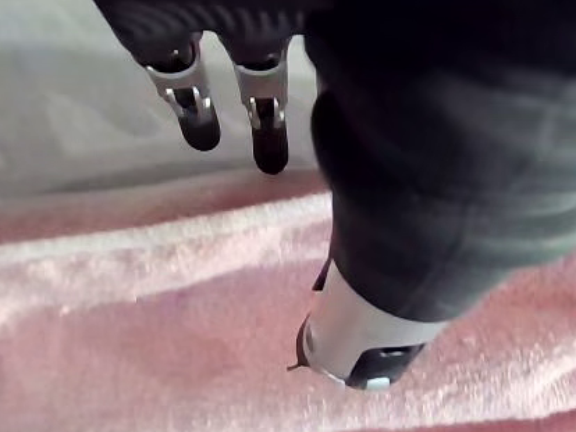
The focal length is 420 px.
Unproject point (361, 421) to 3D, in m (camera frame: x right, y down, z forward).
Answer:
(0.025, 0.071, 0.143)

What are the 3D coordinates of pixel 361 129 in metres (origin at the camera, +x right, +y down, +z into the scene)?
(0.011, -0.013, 0.064)

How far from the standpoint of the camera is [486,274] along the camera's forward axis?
0.07 m

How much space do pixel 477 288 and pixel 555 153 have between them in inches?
1.24

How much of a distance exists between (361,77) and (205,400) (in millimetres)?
130

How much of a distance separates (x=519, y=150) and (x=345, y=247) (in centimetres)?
3.6

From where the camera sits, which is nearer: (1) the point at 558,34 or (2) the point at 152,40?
(1) the point at 558,34

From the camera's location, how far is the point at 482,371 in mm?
138

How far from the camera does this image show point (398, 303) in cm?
8.1

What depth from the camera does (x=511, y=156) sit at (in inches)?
2.19

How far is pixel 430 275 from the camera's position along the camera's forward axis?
7.4 centimetres

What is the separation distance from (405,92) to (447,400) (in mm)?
123

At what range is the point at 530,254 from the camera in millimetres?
70

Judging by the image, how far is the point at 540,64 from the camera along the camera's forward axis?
4.7 centimetres

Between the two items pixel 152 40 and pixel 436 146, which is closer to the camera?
pixel 436 146

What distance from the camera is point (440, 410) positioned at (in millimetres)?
141

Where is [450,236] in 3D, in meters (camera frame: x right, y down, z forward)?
(0.027, 0.004, 0.067)

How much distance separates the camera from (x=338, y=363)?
0.343 feet

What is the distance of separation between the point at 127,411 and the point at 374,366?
0.318ft
